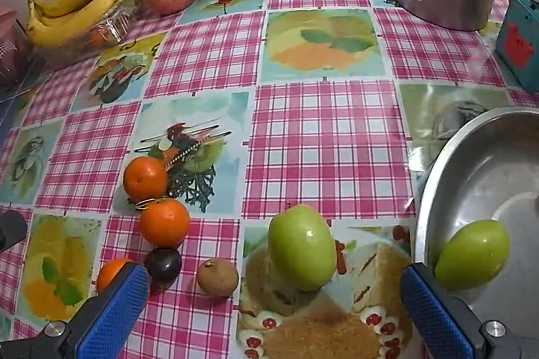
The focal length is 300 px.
Prompt: Would nudging the green fruit at (473, 254) rightward in the camera's view give it more room from the brown longan?
Response: yes

Prompt: Sliding the green fruit at (473, 254) away from the brown longan? Push it right or left, as the camera sees it?
Response: right

Prompt: To slide the steel bowl at (519, 146) toward the centre of the photo, which side of it should you push on, left or right?
Response: right

